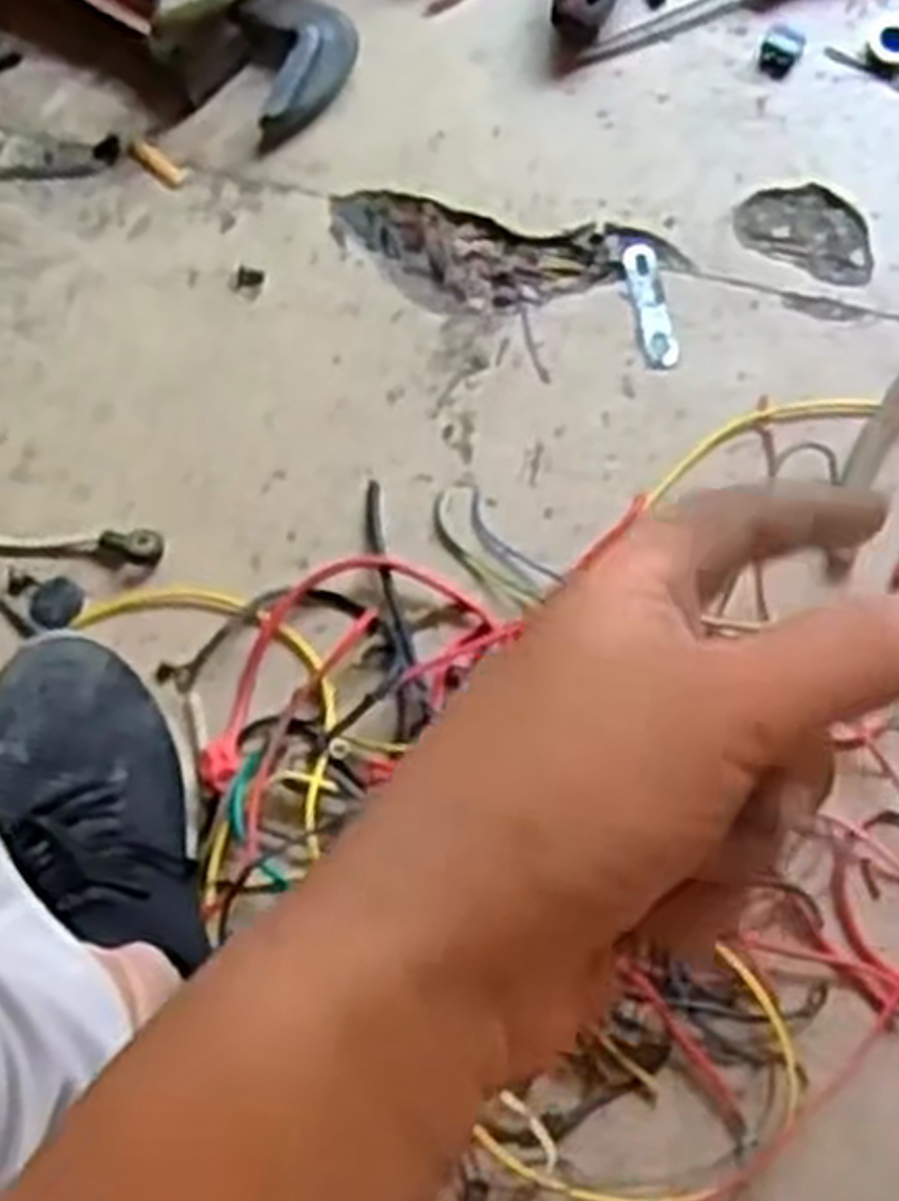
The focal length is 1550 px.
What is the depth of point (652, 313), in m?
0.757
